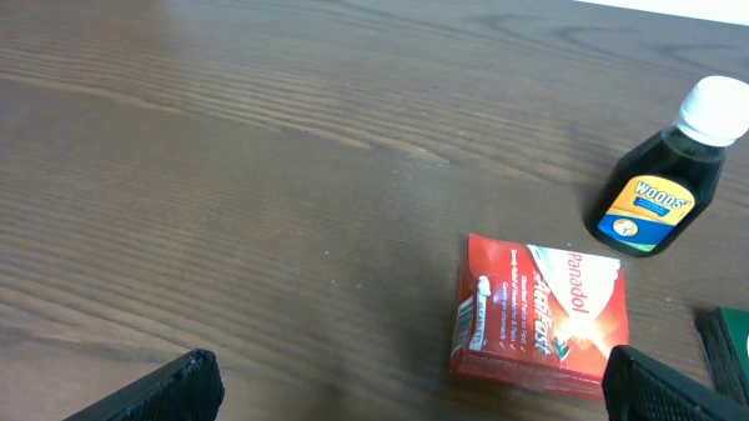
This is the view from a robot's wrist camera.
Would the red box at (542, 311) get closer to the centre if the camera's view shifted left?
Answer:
no
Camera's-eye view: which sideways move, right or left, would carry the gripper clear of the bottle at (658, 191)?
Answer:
left
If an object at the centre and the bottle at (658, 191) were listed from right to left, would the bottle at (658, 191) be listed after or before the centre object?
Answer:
before
